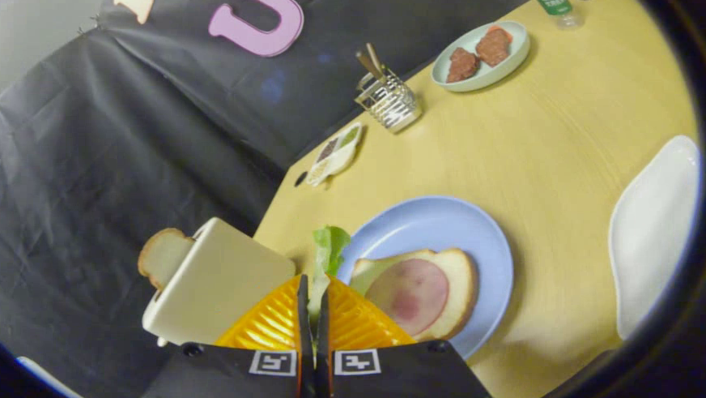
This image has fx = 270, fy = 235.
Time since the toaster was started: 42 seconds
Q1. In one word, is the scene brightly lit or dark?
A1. Bright

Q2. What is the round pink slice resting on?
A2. The round pink slice is resting on a piece of bread.

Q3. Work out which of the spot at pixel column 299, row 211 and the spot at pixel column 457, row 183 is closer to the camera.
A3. the spot at pixel column 457, row 183

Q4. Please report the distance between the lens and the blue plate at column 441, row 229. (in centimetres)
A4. 24 cm

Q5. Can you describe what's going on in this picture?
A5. A gripper with orange fingers holds a green leaf over a table set with a sandwich in the making, a toaster and several dishes of food.

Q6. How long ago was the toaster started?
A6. 42 seconds ago

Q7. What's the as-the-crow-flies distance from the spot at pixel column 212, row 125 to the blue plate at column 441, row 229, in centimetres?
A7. 102 cm

